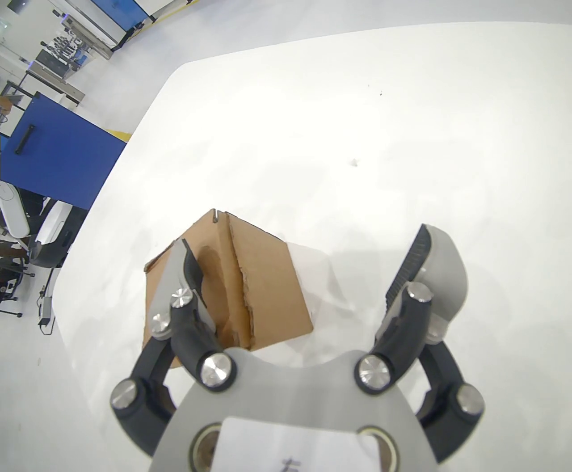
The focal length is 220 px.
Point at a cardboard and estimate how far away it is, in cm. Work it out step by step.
Location: (253, 299)
Edges: (224, 212), (269, 344)
Apparent span = √((269 - 224)² + (344 - 212)²) = 139 px
Real span ≈ 8.0 cm
Depth = focal length · real span / apparent span = 220 · 8.0 / 139 = 12.7 cm
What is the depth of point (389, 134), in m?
0.20
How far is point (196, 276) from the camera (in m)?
0.10
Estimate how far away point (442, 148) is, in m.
0.17
